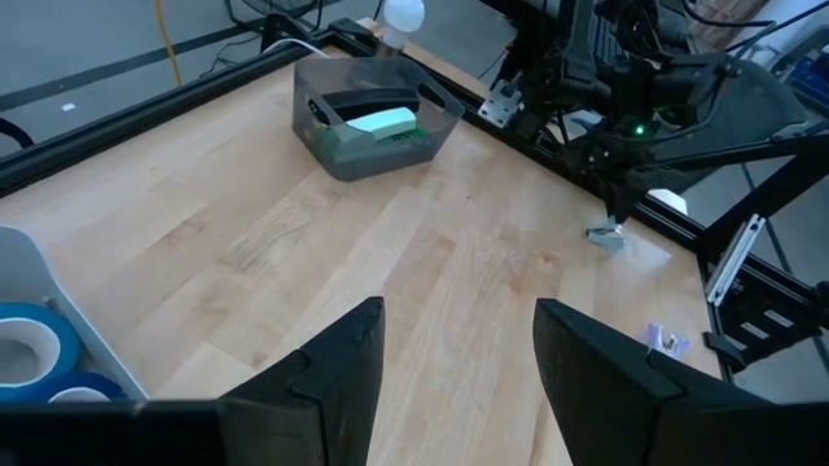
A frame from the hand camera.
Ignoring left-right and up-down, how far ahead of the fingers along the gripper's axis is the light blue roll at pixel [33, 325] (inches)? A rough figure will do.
That'd be 5 in.
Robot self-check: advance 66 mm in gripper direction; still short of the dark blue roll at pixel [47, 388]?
Yes
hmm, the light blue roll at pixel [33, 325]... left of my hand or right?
That's left.
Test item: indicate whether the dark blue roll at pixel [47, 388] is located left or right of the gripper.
Left for the dark blue roll at pixel [47, 388].
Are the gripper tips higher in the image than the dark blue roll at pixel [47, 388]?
Yes.
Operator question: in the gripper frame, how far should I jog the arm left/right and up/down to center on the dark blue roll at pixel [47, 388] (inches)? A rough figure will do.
The gripper should go 9 in to the left and 4 in down.
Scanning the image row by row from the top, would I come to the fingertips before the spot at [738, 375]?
Yes.
